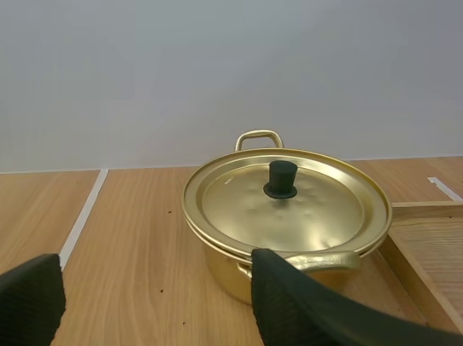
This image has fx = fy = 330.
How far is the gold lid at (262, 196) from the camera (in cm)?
28.4
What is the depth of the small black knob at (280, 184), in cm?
26.9
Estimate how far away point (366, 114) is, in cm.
45.1
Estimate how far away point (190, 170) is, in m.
0.49
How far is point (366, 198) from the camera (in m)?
0.28
